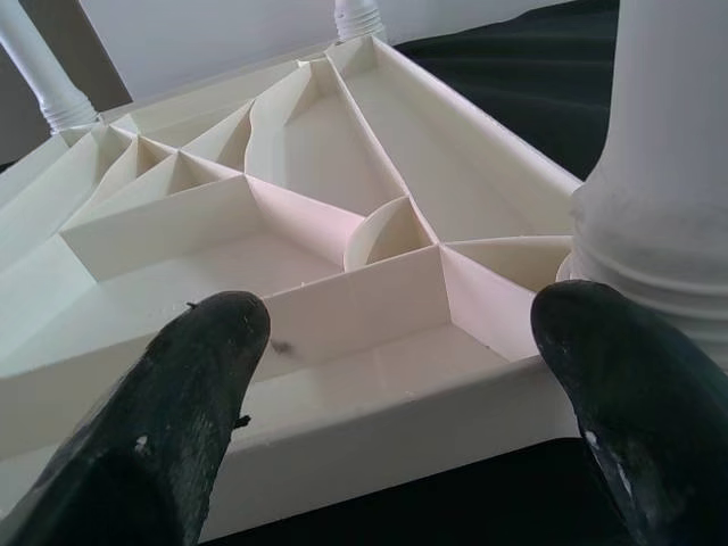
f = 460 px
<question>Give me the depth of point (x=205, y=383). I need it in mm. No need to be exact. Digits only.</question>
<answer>71</answer>
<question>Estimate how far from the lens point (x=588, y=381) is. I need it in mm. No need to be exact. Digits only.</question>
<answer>76</answer>
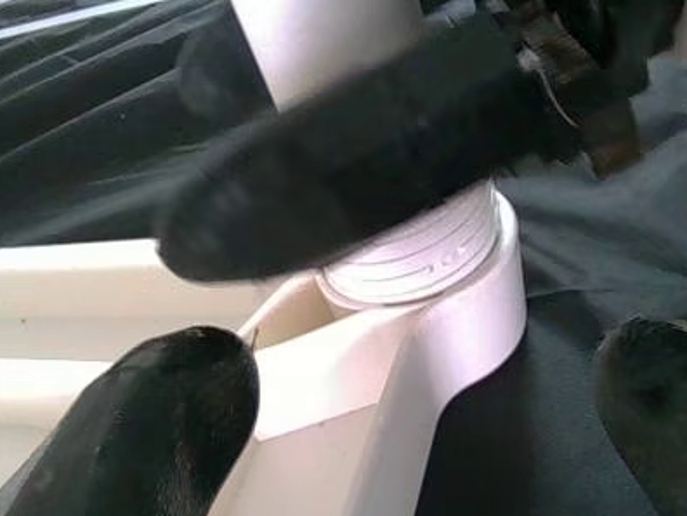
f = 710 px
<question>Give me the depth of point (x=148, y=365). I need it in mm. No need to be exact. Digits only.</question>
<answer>82</answer>
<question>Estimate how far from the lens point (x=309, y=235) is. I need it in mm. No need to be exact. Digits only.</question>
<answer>116</answer>
